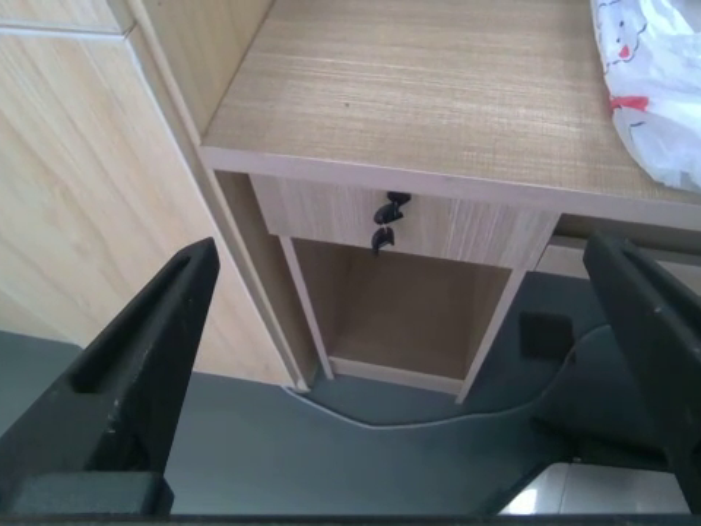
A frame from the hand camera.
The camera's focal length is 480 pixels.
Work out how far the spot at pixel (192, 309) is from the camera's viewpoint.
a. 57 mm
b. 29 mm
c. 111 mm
c
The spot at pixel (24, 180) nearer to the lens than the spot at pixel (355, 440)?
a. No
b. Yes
b
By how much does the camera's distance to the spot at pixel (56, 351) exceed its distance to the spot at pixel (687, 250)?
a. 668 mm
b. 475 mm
a
